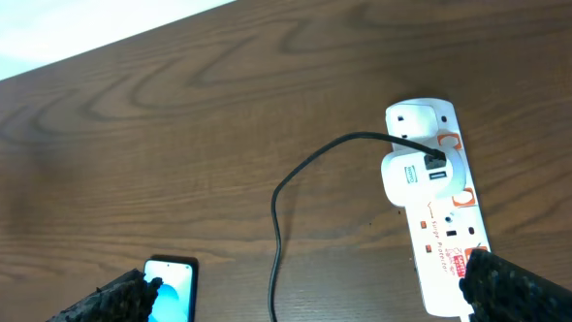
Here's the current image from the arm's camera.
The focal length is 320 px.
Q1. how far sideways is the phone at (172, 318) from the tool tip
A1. Close to 5.8 in to the left.

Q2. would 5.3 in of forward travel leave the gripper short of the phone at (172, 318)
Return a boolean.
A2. True

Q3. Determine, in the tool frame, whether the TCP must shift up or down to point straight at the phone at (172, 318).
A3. Move down.

